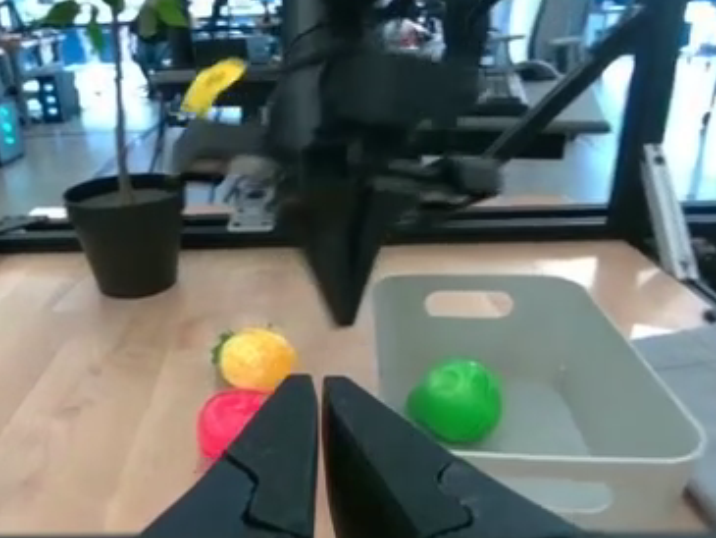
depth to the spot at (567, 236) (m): 0.75
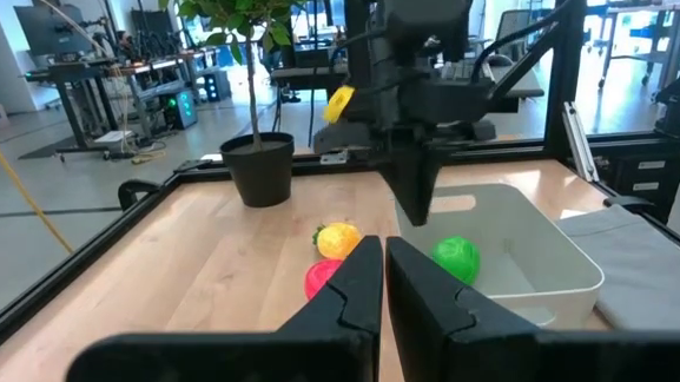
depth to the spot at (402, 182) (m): 0.36
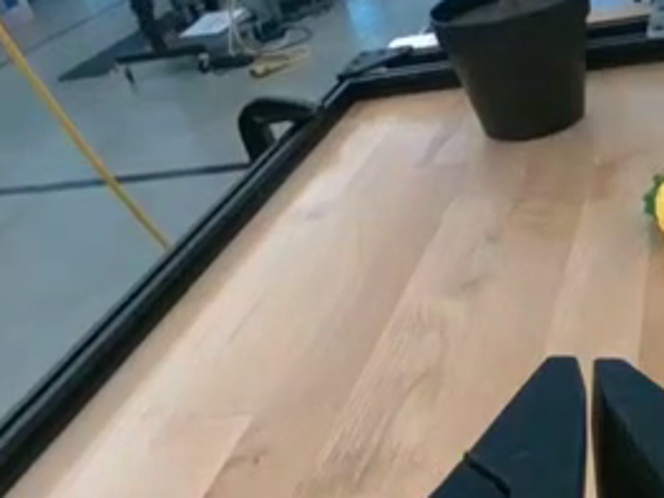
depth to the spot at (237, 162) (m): 3.23
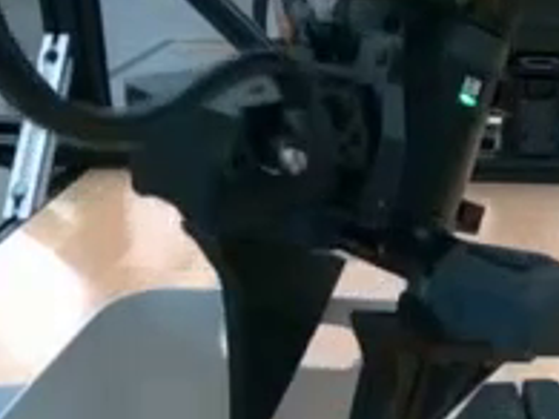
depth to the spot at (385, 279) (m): 0.58
